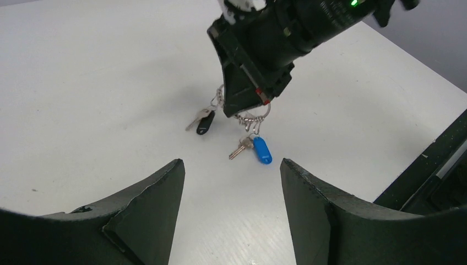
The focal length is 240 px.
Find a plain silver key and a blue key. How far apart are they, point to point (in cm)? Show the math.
Plain silver key: at (245, 144), depth ≈ 37.8 cm
Blue key: at (263, 153), depth ≈ 36.1 cm
Difference across the image ≈ 2.8 cm
Depth difference = 37.8 - 36.1 = 1.7 cm
Distance = sqrt(difference across the image^2 + depth difference^2) = sqrt(2.8^2 + 1.7^2) = 3.3 cm
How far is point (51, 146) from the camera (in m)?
0.33
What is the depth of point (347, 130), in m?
0.43
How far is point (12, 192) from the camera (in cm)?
29.4
